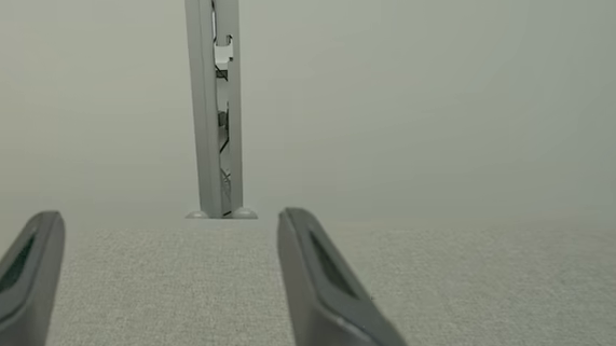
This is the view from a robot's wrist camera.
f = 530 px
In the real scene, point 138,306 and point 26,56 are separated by 0.487 m, point to point.
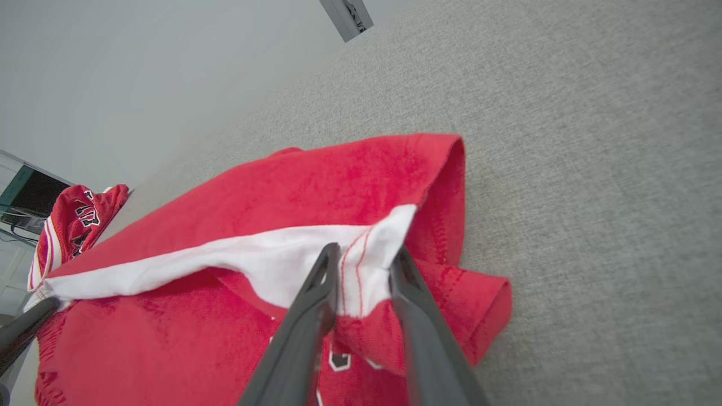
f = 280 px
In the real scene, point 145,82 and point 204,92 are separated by 0.123 m, point to point.
